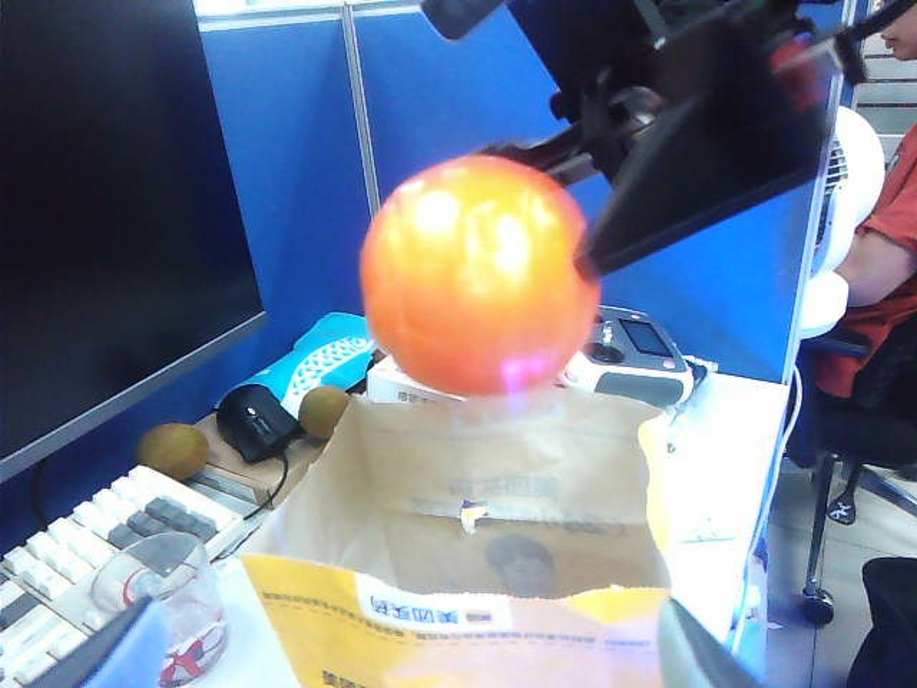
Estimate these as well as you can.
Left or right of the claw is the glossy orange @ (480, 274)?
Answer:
right
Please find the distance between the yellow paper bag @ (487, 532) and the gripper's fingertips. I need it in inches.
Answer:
roughly 9.5 in
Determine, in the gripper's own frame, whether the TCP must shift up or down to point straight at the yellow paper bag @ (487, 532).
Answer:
down
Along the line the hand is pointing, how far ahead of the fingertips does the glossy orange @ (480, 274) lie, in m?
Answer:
roughly 0.110 m
